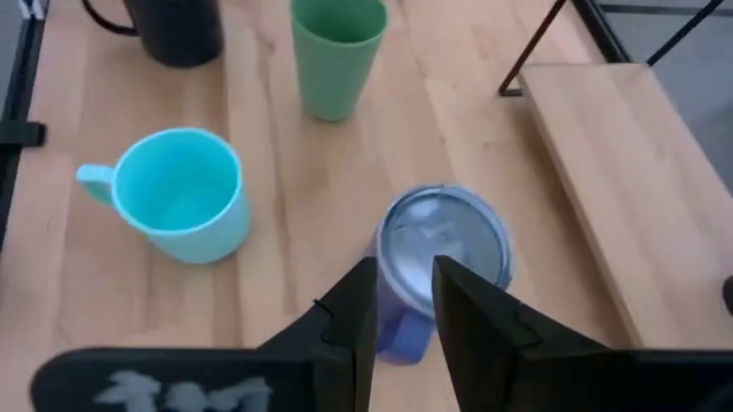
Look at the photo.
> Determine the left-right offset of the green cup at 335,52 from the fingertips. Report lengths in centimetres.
Looks like 3.8 centimetres left.
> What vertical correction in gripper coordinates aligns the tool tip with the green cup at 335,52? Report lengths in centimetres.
Move 6.9 centimetres up.
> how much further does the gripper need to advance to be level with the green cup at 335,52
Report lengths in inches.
Approx. 9.2 inches.
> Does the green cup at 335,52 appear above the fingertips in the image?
Yes.
